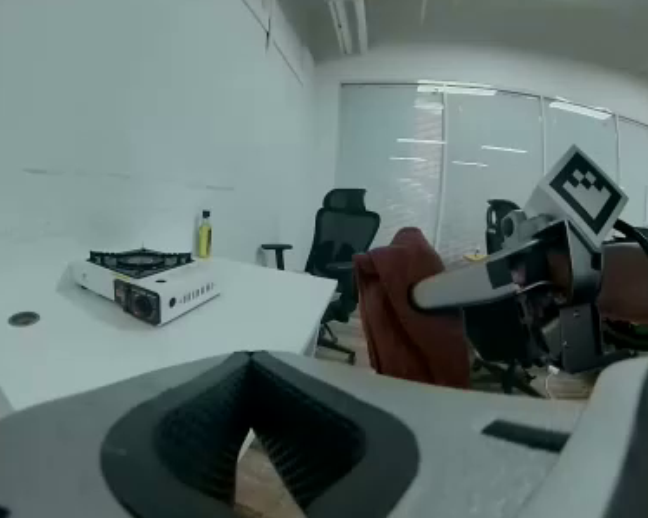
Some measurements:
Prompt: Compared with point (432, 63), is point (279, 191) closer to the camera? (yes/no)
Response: Yes

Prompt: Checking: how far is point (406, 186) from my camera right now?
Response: Roughly 2.77m

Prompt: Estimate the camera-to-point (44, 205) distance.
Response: Roughly 0.38m

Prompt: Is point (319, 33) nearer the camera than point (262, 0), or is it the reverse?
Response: Point (262, 0)

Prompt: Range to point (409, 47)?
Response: Roughly 2.36m

